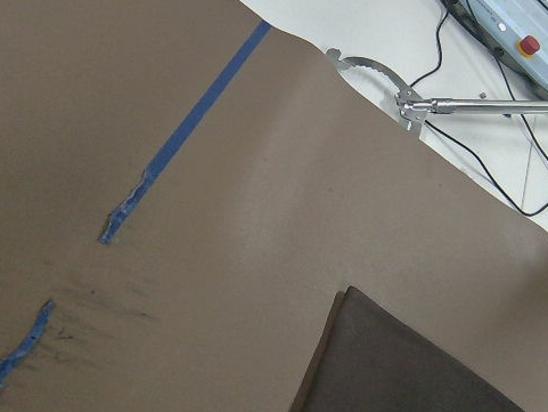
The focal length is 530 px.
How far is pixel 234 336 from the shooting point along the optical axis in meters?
0.345

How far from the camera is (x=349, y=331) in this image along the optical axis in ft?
1.258

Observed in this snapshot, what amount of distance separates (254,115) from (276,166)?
0.046 metres

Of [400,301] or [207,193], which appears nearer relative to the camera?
[207,193]

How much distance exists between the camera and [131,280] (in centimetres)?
33.0

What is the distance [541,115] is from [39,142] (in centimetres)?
75.9

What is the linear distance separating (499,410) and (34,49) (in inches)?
17.12

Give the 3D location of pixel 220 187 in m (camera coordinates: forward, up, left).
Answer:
(0.384, 0.013, 0.039)

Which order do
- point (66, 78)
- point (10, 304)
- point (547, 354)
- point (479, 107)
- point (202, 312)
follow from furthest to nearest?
point (479, 107) > point (547, 354) > point (66, 78) > point (202, 312) > point (10, 304)

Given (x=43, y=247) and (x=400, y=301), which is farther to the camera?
(x=400, y=301)

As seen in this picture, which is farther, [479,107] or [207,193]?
[479,107]

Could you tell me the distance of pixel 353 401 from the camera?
14.32 inches

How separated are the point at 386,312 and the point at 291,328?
0.272 ft

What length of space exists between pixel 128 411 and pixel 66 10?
0.278 m

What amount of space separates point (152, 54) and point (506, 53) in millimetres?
628

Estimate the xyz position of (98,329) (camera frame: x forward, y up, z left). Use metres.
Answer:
(0.310, -0.070, 0.101)

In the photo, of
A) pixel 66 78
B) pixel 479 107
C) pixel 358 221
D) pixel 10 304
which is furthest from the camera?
pixel 479 107

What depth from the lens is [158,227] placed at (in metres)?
0.351

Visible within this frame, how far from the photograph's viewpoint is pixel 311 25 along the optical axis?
668 mm

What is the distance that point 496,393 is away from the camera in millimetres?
421

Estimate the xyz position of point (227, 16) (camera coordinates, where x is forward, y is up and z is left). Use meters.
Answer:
(0.455, 0.164, 0.041)

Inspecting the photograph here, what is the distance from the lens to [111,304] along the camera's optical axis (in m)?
0.319

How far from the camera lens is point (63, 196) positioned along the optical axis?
331 millimetres
